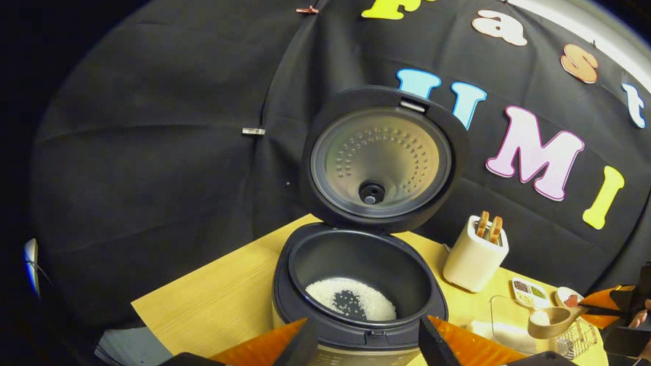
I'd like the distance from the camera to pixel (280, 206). 96.5 centimeters.
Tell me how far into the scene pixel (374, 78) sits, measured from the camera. 79.3 centimeters.
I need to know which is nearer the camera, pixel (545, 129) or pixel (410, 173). Pixel (410, 173).
